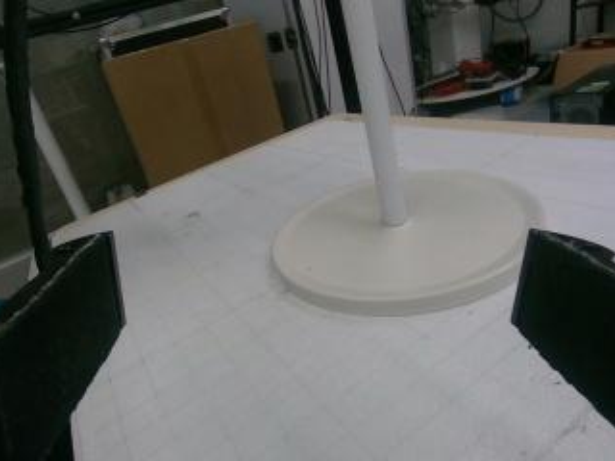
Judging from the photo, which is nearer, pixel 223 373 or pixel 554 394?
pixel 554 394

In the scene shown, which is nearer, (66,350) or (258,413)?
(66,350)

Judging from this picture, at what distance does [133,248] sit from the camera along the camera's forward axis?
0.463m

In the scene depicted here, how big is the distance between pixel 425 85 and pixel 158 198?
9.609ft

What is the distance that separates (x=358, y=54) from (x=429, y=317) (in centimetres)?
18.0

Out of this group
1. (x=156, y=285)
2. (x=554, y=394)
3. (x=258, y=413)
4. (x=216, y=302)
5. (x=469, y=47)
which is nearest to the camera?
(x=554, y=394)

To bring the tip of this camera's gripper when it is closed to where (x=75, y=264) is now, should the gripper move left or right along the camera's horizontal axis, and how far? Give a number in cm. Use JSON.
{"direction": "left", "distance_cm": 4.2}

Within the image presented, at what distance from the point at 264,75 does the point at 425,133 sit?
179.2 centimetres

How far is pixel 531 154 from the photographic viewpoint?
1.397 feet

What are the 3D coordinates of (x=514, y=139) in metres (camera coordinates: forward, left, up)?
(0.474, -0.224, 0.100)

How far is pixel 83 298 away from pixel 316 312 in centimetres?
21.6

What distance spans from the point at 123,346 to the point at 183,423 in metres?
0.105

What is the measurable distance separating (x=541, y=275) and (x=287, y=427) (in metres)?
0.162

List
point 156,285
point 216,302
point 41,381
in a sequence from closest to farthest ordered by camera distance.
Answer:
1. point 41,381
2. point 216,302
3. point 156,285

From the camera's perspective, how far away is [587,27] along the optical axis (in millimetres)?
2948

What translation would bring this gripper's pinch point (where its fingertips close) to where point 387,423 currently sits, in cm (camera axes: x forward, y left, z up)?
(8.3, -3.7, -8.1)

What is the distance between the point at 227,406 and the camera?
225 millimetres

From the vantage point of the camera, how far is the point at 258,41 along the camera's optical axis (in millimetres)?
2113

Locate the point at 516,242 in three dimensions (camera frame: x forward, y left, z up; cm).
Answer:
(27.9, -13.3, -0.8)

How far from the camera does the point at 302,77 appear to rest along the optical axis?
2.410 m

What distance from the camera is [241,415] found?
0.217m

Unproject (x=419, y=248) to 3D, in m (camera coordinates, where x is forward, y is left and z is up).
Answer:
(0.300, -0.078, -0.013)

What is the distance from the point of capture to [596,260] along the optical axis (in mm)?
69

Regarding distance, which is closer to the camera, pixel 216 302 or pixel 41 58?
pixel 216 302

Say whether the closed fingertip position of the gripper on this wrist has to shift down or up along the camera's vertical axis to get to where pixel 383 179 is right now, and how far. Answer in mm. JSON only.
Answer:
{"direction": "up", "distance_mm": 47}

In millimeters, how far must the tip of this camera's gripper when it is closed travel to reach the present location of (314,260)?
209

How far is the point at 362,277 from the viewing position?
11.24 inches
